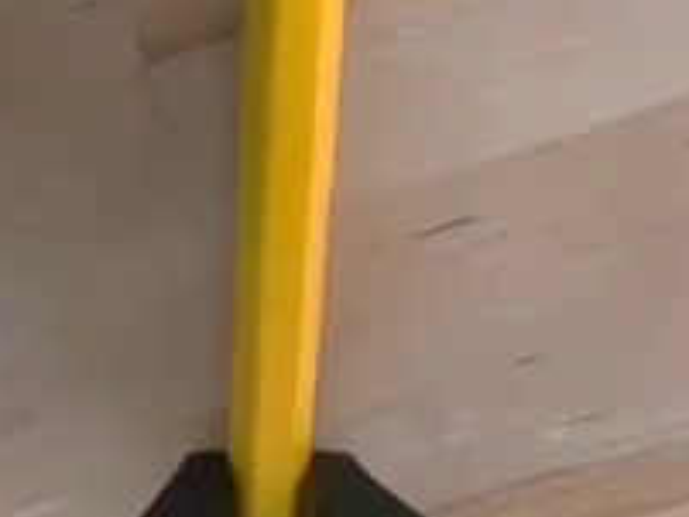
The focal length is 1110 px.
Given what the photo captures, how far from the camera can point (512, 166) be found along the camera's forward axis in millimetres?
100

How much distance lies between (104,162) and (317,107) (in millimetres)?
19

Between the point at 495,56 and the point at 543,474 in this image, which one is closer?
the point at 495,56

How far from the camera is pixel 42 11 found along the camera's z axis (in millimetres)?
87

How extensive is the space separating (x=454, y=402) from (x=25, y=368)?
0.136 ft

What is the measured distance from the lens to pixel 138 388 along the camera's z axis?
0.340ft

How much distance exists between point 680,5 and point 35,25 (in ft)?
0.172

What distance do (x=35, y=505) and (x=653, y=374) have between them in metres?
0.062

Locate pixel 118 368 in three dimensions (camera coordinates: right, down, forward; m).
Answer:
(-0.021, 0.010, 0.102)

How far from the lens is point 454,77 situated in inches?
3.77

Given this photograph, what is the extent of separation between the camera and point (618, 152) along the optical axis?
4.00 inches

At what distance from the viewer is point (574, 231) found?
0.104m

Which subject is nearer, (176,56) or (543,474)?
(176,56)

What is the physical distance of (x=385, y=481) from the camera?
11.3 centimetres

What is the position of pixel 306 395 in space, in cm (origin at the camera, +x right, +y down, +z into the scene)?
(-0.4, 1.2, 10.1)

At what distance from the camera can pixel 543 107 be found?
0.098 m

